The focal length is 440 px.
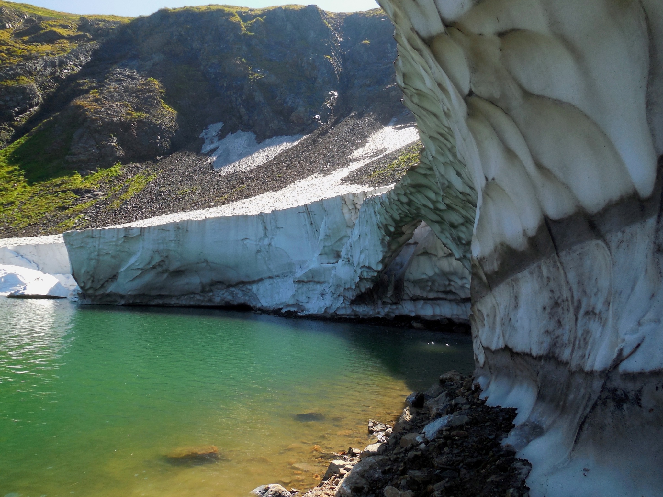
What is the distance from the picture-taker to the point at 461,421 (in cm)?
248

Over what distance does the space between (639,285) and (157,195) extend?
108ft

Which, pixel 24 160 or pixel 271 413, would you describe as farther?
pixel 24 160

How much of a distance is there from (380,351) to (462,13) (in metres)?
6.80

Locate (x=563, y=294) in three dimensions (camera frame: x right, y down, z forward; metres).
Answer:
(1.12, 0.22, 2.12)

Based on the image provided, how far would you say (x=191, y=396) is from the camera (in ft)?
16.5

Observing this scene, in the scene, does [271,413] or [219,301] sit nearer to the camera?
[271,413]

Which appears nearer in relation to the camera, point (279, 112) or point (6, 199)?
point (6, 199)

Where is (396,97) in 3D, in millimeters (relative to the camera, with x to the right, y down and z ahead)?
(5457, -12788, 37219)

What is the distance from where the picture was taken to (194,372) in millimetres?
6172

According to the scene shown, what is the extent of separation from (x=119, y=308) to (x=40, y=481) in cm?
1309

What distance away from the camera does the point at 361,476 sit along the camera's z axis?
8.07ft

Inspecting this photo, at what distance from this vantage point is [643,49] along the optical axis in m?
1.59

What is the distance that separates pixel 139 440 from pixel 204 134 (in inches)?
1528

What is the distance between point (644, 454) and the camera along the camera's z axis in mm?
1404

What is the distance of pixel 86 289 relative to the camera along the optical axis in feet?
52.7

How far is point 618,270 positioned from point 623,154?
0.45m

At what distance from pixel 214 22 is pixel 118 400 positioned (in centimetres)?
4771

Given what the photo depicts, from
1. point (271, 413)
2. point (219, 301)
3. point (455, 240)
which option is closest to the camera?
point (271, 413)

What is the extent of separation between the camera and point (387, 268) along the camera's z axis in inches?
474

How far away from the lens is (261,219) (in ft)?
48.7

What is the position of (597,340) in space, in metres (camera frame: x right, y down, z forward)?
(1.05, 0.37, 1.75)

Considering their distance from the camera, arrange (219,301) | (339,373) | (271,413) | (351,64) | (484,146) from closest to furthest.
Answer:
(484,146) < (271,413) < (339,373) < (219,301) < (351,64)
